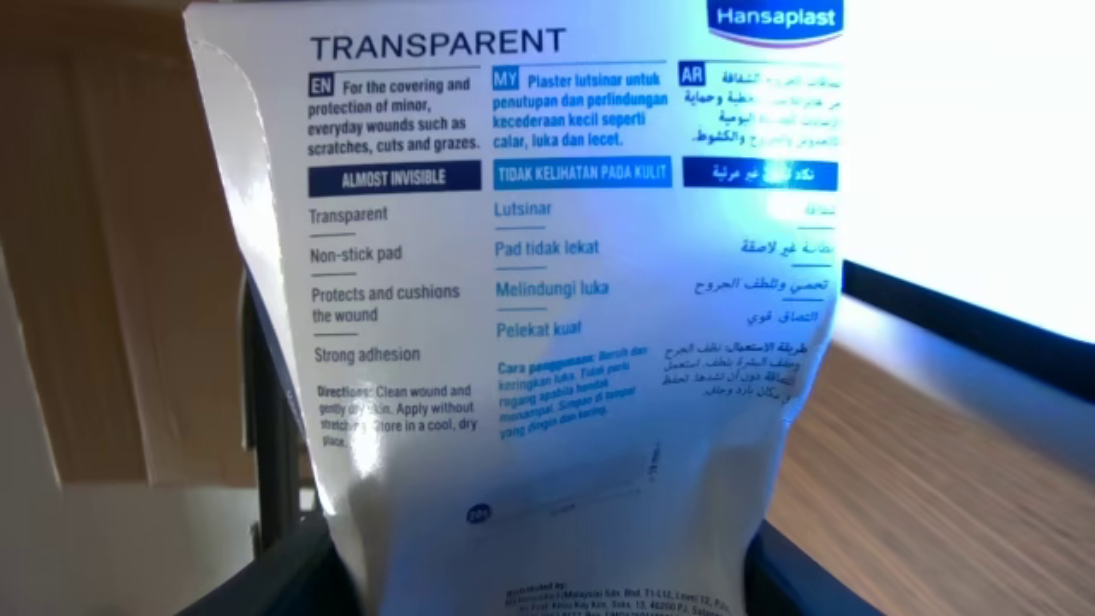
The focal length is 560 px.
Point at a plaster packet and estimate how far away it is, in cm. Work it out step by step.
Position in the image: (565, 308)
Edge pixels: (259, 307), (834, 307)
Apparent size = 834 - 259 = 575 px
Real size ~ 7.1 cm
Depth = focal length * real size / apparent size = 560 * 7.1 / 575 = 6.9 cm
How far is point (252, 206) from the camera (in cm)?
6.6
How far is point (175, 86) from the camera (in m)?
0.767
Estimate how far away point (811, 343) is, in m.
0.070
